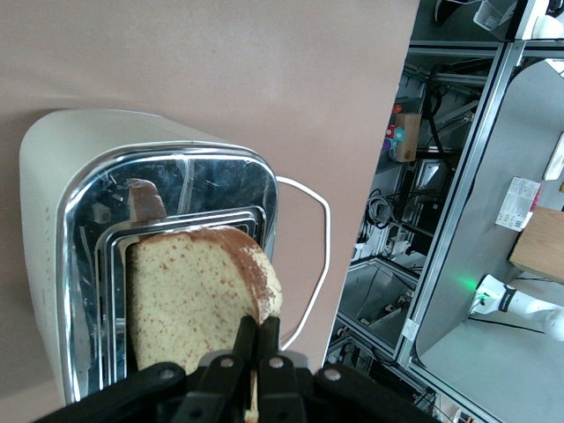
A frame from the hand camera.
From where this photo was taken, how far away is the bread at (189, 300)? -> Around 178mm.
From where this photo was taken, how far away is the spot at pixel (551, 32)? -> Around 1033mm.
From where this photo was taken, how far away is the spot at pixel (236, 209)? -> Around 242mm.
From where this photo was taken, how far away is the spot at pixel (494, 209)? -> Around 1390mm.
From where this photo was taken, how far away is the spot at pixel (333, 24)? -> Around 477mm.
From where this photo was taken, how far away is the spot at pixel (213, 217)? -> Around 231mm.
